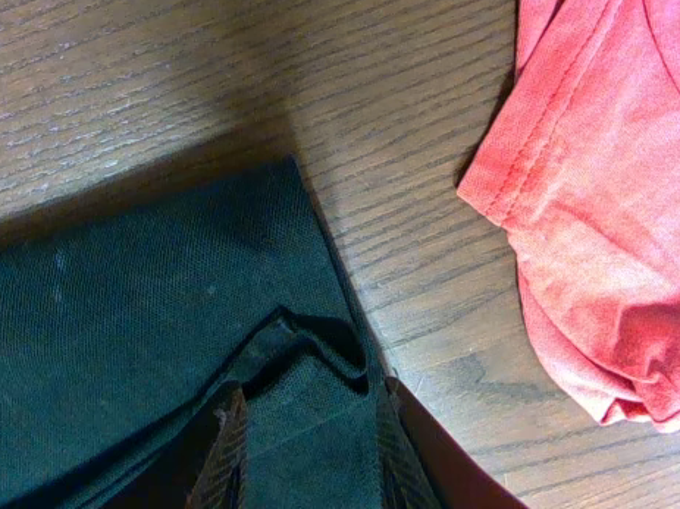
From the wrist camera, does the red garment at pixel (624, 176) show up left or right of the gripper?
Right.

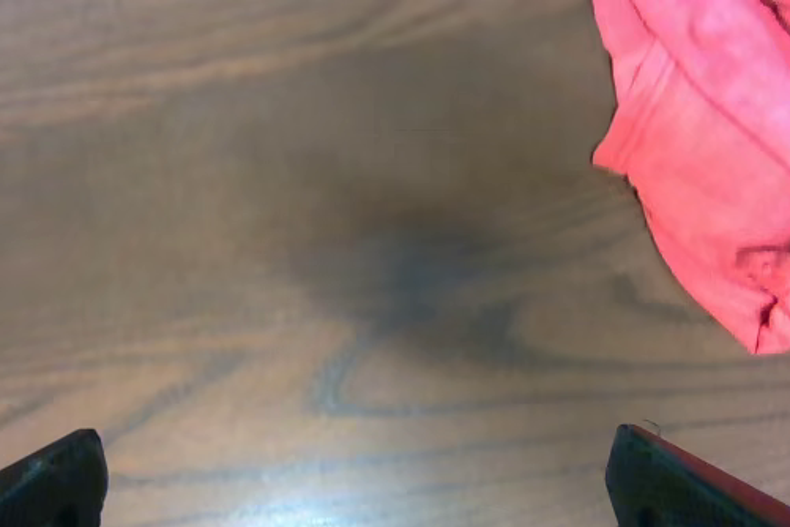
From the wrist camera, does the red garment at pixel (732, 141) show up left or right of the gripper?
Right.

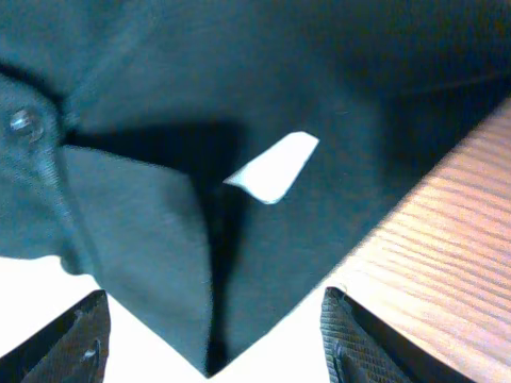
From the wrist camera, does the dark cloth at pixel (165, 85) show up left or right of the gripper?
Left.

